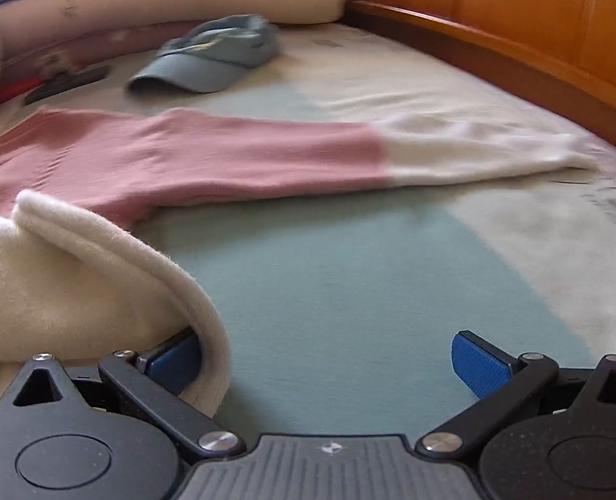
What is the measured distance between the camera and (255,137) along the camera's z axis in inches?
11.60

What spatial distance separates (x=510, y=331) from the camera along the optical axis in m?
0.16

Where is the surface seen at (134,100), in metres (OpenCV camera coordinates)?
(-0.215, -0.181, 0.404)

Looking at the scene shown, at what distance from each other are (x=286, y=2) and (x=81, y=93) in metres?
0.45

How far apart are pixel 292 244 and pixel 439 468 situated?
0.550 ft

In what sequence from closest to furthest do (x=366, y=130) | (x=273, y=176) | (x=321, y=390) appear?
(x=321, y=390) → (x=273, y=176) → (x=366, y=130)

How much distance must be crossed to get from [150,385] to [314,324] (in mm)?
105

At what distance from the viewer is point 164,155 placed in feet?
0.88

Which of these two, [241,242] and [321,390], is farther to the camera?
[241,242]

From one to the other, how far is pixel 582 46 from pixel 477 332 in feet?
1.50

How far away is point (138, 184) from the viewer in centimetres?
23.0

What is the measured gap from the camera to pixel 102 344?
115mm

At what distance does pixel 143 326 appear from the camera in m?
0.12

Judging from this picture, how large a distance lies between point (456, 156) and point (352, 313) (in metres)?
0.17

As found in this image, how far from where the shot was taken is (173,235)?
0.22 meters

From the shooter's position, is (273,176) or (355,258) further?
(273,176)

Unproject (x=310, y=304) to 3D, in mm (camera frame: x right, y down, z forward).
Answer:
(1, 26, 181)

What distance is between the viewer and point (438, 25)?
0.56 m

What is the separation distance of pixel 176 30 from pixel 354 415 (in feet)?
2.50

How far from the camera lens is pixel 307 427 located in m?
0.14

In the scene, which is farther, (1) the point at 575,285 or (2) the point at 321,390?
(1) the point at 575,285

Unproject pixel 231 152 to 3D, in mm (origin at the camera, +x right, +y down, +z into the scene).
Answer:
(-57, -72, 272)

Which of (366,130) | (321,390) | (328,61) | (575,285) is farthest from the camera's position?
(328,61)
